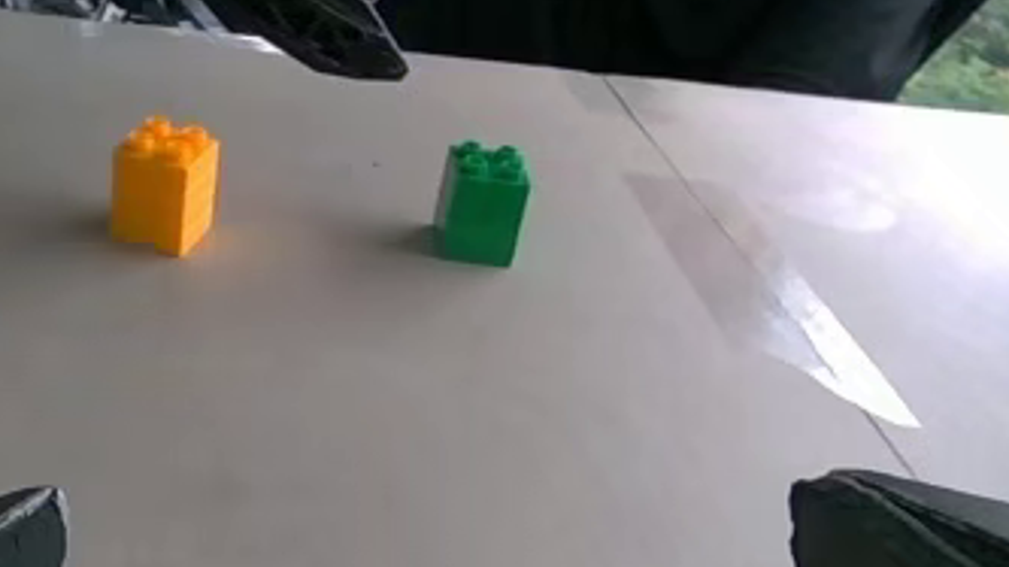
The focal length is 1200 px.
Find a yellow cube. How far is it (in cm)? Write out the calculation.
Location: (162, 162)
Edge pixels: (157, 247), (172, 124)
Span in pixels = √((172 − 157)² + (247 − 124)²) = 124 px
Actual span ≈ 4.5 cm
Depth = focal length × actual span / span in pixels = 1200 × 4.5 / 124 = 43.5 cm
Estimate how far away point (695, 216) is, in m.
0.551
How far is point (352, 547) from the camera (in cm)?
32.6
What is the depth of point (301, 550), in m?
0.322
